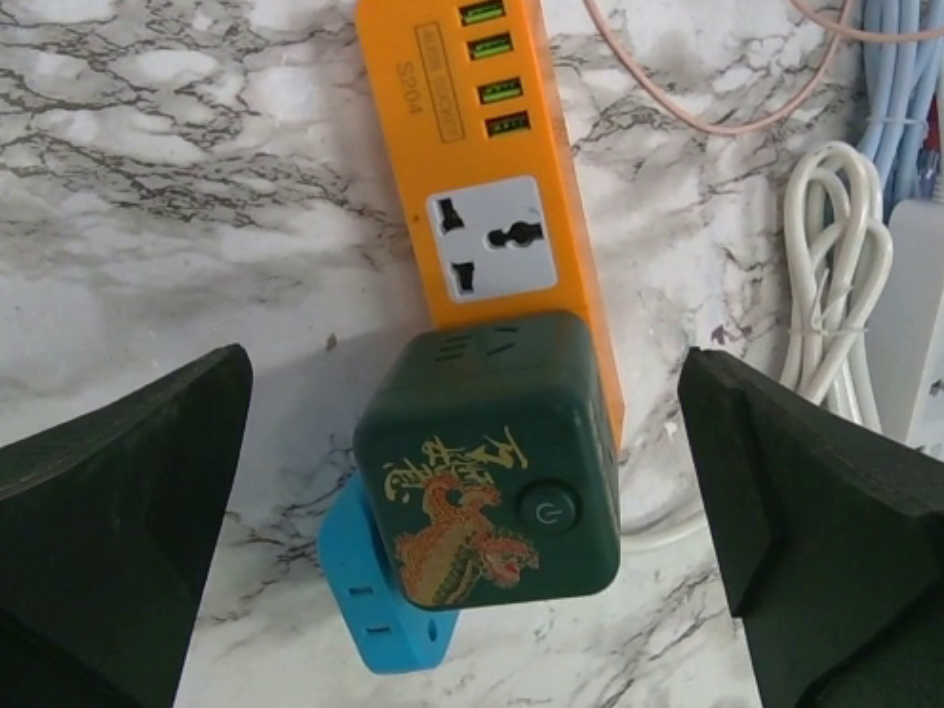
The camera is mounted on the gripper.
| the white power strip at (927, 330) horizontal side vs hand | right |
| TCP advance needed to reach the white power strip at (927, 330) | 0.11 meters |
